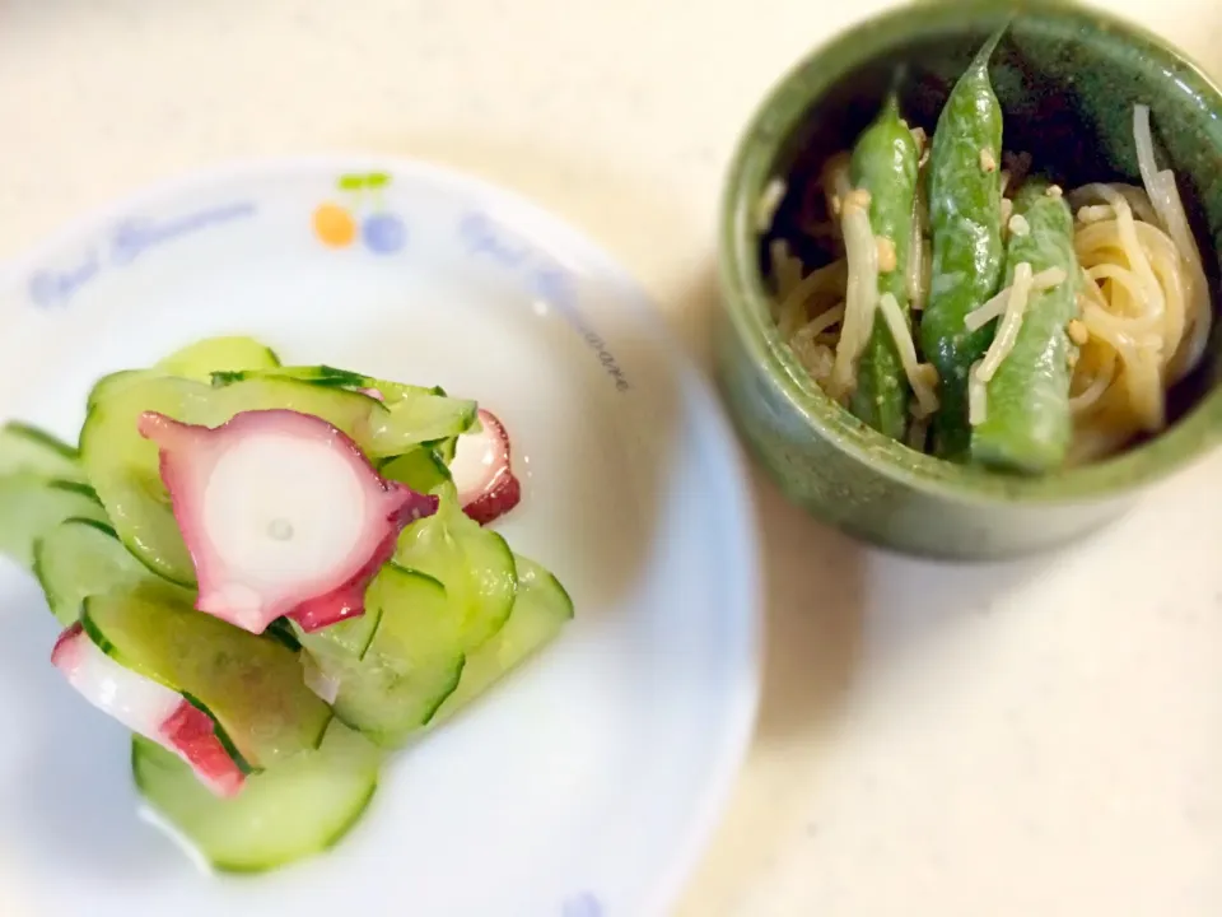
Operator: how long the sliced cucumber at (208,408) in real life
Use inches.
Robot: approximately 2 in
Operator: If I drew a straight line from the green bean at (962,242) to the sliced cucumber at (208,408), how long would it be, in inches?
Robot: approximately 5 in
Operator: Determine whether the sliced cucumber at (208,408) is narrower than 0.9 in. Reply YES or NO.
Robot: NO
